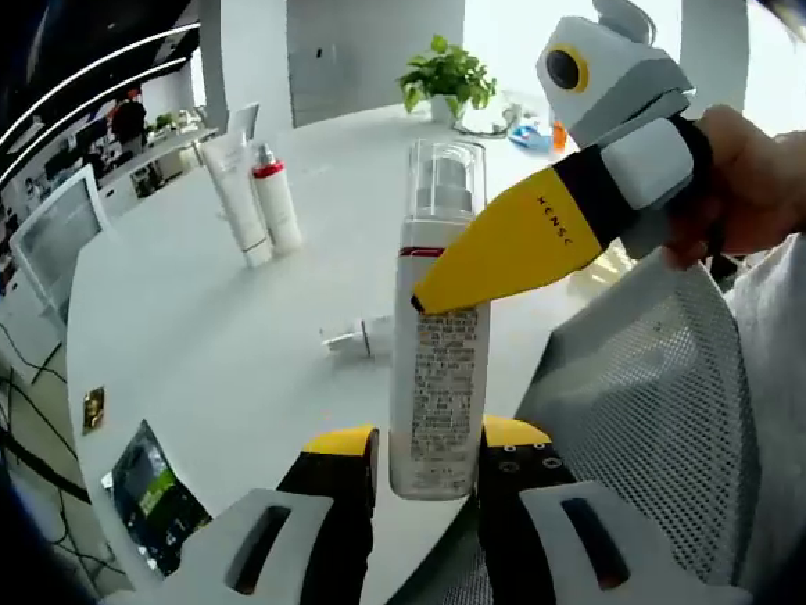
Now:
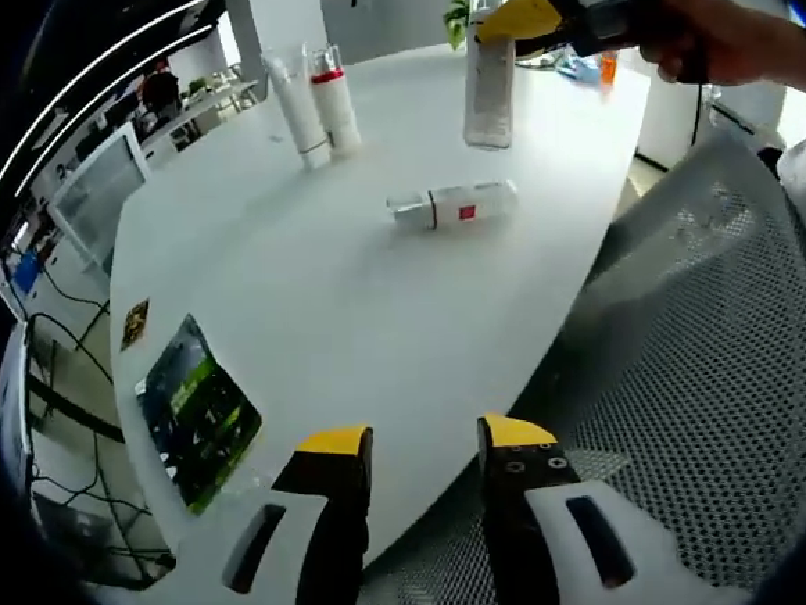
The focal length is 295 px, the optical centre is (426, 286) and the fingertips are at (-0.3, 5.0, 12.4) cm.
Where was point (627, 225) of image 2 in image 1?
[569, 334]
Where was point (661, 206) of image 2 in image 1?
[603, 317]
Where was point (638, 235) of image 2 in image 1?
[579, 345]
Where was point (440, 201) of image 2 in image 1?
[371, 333]
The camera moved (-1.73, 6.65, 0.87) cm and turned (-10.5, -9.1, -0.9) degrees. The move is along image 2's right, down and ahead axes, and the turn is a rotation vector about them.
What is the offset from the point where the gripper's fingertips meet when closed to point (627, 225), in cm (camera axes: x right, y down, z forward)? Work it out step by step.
In image 1: (569, 334)
Lens distortion: too large to triangulate
Depth by eye ≈ 24.6 cm
Right of the camera ≈ 20.7 cm
Down from the camera ≈ -6.3 cm
From the fingertips = (right, down, depth) - fingertips = (20.7, -6.3, 24.6) - (-0.3, 5.0, 12.4) = (21.0, -11.3, 12.2) cm
Between the fingers? no
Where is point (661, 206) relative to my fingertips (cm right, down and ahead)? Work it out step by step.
In image 1: (603, 317)
Lens distortion: too large to triangulate
Depth by eye ≈ 20.2 cm
Right of the camera ≈ 21.9 cm
Down from the camera ≈ -7.5 cm
From the fingertips = (right, down, depth) - fingertips = (21.9, -7.5, 20.2) - (-0.3, 5.0, 12.4) = (22.2, -12.5, 7.8) cm
Between the fingers? no
